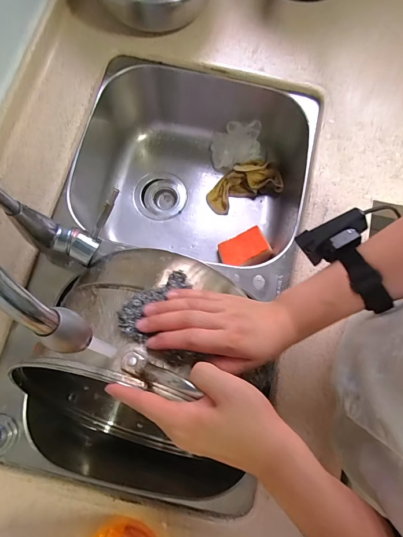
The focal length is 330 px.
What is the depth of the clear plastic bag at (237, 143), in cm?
69.4
